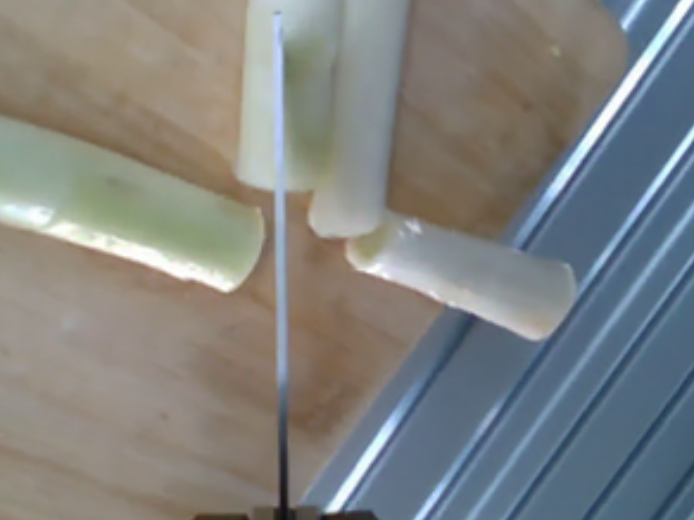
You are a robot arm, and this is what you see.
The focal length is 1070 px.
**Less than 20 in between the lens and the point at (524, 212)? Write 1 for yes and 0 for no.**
1

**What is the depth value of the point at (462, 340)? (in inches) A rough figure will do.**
15 in.

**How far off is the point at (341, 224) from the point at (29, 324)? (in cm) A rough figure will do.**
9 cm.

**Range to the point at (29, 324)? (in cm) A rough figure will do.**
28 cm.

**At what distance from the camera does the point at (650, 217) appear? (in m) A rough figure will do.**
0.39 m.

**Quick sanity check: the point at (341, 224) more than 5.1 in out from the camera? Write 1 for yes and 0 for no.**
1

